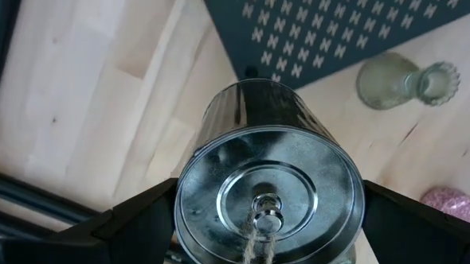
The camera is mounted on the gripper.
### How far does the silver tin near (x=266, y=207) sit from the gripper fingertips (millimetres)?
About 15 mm.

